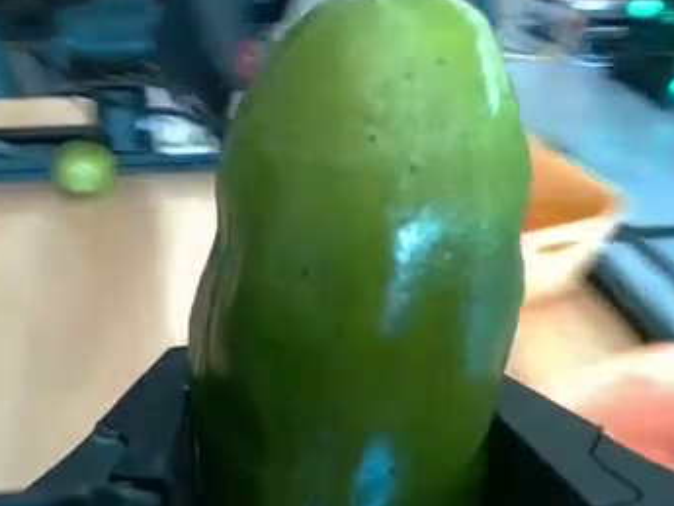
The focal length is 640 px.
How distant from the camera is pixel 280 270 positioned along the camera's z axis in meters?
0.069

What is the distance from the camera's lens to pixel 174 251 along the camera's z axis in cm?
51.0

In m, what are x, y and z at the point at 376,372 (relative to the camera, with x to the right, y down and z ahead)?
(0.004, 0.013, 0.070)

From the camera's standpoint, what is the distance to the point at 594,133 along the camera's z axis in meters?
3.158

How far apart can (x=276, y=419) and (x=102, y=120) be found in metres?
0.579

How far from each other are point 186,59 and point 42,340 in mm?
314

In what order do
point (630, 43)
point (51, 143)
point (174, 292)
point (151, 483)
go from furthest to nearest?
1. point (630, 43)
2. point (51, 143)
3. point (174, 292)
4. point (151, 483)

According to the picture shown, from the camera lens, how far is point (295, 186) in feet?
0.220

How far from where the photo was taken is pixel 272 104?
70 millimetres

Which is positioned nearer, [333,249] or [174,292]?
[333,249]

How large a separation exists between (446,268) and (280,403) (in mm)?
24

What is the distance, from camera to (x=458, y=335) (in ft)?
0.235

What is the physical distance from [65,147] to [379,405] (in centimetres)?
57.7

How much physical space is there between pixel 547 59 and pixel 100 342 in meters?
4.058

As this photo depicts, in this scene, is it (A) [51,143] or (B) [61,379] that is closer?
(B) [61,379]

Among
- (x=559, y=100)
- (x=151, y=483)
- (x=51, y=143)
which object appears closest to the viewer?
(x=151, y=483)

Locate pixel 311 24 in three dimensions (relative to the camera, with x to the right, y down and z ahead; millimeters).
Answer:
(-3, -25, 70)

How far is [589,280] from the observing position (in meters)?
0.535

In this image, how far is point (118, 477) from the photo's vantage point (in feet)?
0.204

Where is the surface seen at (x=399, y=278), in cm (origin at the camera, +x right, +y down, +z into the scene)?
(0.6, 0.3, 6.8)

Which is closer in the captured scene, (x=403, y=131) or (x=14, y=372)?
(x=403, y=131)

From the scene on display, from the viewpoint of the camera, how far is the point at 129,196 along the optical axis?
0.570 meters
